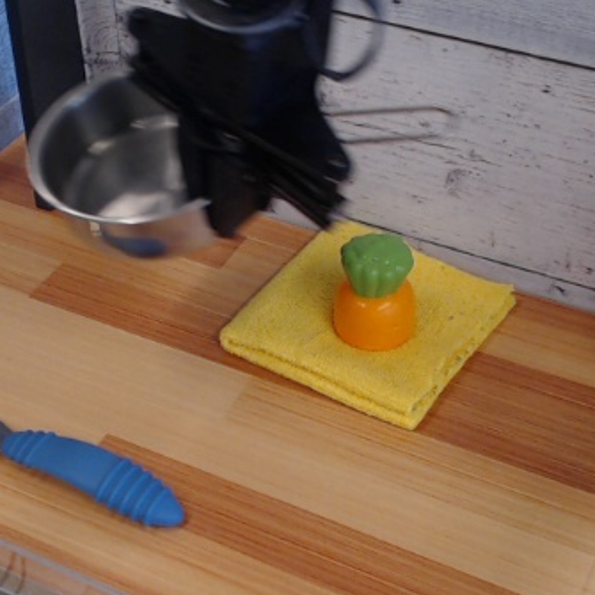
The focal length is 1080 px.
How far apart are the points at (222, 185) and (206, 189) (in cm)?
2.6
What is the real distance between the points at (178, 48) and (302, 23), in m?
0.053
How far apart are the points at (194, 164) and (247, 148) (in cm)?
2.8
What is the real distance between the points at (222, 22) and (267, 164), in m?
0.065
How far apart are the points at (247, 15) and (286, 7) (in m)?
0.014
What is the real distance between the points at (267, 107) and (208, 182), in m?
0.055
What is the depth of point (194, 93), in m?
0.376
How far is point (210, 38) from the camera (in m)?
0.334
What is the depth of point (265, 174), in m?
0.392
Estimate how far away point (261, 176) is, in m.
0.394
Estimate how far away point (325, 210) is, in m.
0.380
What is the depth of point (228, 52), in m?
0.346
